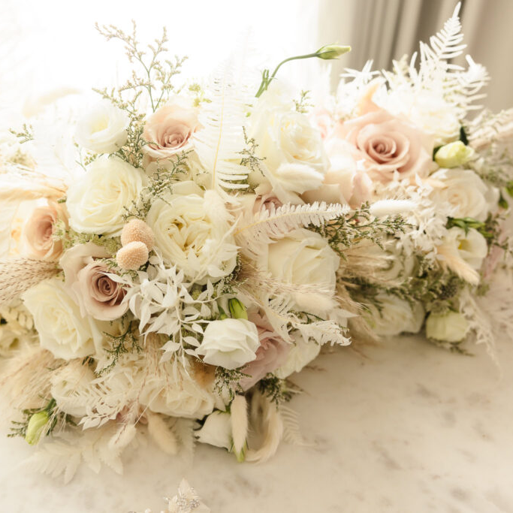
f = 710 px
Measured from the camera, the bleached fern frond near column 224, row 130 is 58 cm away.
